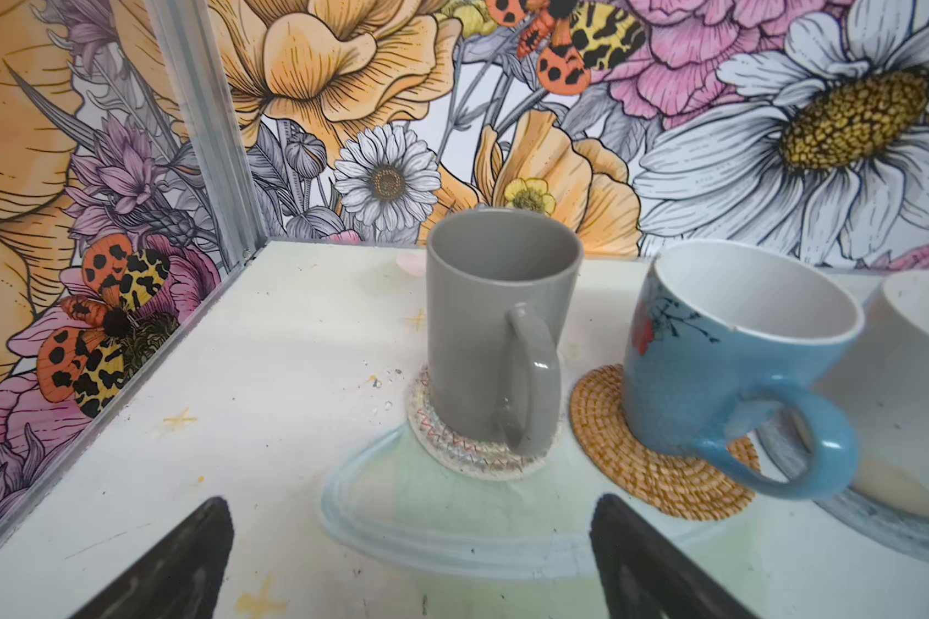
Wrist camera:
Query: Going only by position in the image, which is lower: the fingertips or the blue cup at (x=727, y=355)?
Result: The fingertips
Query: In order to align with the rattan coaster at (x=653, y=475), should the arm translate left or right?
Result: Right
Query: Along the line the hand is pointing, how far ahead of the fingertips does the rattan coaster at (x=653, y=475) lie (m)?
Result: 0.091 metres
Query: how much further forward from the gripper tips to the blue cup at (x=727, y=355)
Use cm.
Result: 7.6 centimetres
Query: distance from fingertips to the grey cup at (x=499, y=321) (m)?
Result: 0.102 metres
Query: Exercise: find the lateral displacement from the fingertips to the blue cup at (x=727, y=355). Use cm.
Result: 14.2 centimetres to the right
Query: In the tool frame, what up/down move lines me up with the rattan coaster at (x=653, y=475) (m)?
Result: 0.093 metres down
